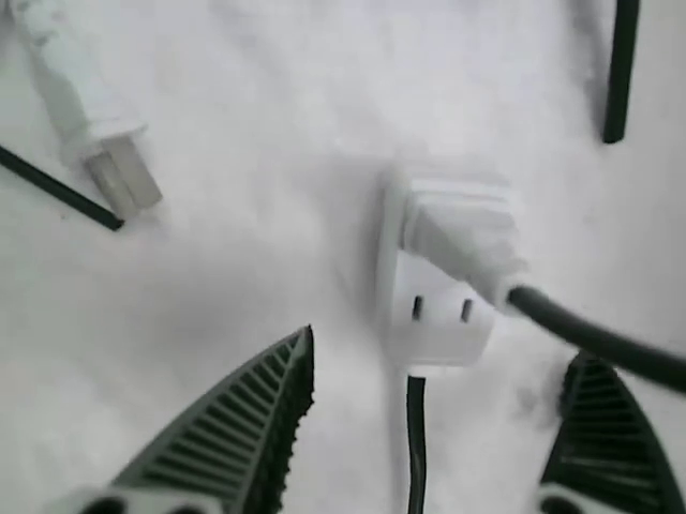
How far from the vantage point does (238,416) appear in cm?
9.3

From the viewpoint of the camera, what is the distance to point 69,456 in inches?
6.66

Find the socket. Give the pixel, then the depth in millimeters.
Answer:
[429, 316], 131 millimeters

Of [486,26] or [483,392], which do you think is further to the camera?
[483,392]

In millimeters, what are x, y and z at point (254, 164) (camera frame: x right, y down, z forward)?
(-20, -22, 123)

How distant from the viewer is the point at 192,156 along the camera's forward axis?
12.2 centimetres

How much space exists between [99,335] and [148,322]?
1.6 centimetres

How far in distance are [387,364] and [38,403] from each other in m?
0.11

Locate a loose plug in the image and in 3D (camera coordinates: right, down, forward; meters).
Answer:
(116, 171), at (-0.053, -0.020, 0.119)

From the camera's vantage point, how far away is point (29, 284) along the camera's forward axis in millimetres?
137

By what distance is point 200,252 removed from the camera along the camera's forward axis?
13.4 centimetres

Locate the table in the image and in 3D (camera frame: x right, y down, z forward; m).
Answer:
(268, 86), at (-0.015, -0.039, 0.115)

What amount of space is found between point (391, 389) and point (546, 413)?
2.10 inches

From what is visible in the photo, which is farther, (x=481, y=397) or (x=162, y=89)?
(x=481, y=397)

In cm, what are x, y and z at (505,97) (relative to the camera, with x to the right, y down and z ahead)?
(4.1, -3.7, 11.6)

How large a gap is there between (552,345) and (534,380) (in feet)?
0.05

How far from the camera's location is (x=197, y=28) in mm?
109

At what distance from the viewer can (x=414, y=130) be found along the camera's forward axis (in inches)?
4.71

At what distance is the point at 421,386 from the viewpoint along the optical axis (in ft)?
0.50
